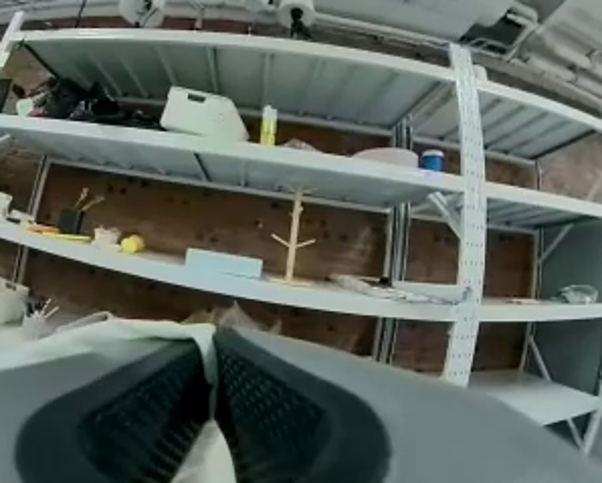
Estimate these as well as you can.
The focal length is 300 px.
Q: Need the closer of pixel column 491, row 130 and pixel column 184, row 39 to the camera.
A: pixel column 184, row 39
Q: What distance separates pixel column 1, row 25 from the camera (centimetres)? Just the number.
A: 119.4
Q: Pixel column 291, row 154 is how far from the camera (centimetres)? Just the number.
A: 91.7
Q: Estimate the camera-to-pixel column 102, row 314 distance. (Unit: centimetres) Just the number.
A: 90.5
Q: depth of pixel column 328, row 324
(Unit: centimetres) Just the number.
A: 159.7
